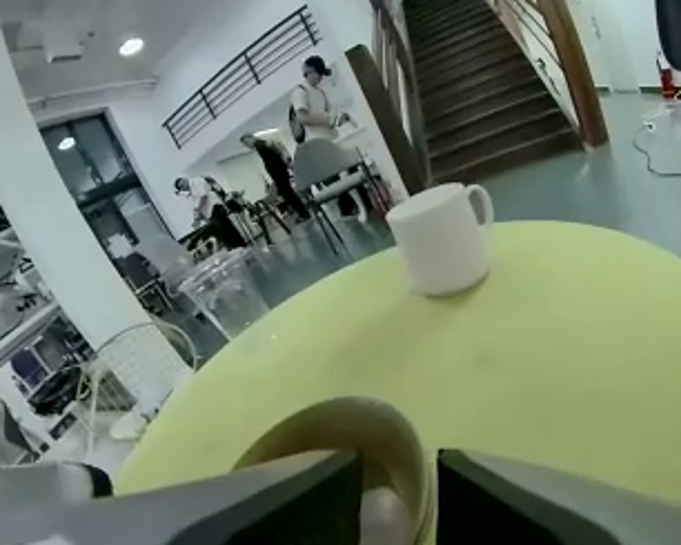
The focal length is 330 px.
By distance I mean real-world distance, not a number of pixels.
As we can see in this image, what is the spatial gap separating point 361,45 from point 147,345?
7.615 ft

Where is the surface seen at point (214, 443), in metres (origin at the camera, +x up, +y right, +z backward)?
(-0.167, -0.128, -0.309)

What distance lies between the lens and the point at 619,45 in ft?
8.86

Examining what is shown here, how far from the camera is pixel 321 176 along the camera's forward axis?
2230 mm

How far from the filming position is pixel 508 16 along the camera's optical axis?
9.845 feet

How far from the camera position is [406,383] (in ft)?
0.82

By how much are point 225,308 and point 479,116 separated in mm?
2916

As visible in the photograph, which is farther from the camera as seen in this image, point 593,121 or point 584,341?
point 593,121

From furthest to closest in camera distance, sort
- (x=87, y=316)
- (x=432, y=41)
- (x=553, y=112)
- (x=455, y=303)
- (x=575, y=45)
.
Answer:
(x=432, y=41)
(x=553, y=112)
(x=575, y=45)
(x=87, y=316)
(x=455, y=303)

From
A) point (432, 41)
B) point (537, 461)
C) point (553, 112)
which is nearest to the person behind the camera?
point (537, 461)

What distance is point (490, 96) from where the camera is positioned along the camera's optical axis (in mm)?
2666

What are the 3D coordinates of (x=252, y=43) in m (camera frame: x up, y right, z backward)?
(4.496, -1.851, -5.996)

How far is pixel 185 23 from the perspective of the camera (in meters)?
6.12

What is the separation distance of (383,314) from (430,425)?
0.561 ft

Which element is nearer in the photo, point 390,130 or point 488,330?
point 488,330

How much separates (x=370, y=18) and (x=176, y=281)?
3316 mm

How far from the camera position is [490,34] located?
312.5 cm

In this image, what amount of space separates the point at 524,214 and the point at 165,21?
7940 millimetres

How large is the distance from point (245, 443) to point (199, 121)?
803.1 cm

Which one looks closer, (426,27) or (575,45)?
(575,45)

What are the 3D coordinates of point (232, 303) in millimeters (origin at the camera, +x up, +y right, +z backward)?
(-39, -138, -427)

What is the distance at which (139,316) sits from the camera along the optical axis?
1543 mm

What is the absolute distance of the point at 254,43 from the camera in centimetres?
597.0
